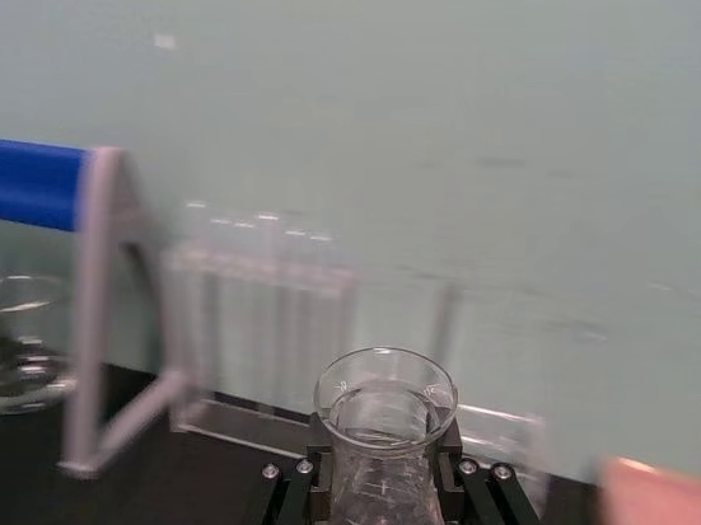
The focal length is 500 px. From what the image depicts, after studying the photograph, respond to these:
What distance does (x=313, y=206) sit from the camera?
1.511ft

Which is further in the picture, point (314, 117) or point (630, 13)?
point (314, 117)

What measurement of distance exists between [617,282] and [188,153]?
399 millimetres

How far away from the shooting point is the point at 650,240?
383 millimetres

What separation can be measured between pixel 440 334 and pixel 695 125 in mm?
257

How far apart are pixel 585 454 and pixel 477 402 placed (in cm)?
10.9

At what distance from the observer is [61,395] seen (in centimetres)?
52.9

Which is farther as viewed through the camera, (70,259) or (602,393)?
(70,259)

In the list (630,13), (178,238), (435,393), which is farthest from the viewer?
(178,238)

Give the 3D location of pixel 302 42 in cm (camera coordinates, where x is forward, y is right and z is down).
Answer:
(41.7, -4.0, -18.2)

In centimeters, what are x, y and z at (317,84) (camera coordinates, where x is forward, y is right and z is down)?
(42.3, -2.8, -15.0)

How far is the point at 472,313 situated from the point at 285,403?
228mm

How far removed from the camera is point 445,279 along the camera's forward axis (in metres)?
0.444

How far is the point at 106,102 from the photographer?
49.2 centimetres

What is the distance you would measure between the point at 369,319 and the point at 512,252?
5.78 inches

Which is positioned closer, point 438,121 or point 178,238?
point 438,121

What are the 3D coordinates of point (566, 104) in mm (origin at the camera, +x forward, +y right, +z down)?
(371, 162, -118)

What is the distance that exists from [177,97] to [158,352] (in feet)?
0.938

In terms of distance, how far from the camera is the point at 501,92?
1.253 feet

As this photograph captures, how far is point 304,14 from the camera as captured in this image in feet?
1.340

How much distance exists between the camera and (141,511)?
0.399 metres

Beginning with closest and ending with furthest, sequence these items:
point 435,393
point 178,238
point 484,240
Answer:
point 435,393 < point 484,240 < point 178,238

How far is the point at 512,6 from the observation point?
36.2cm
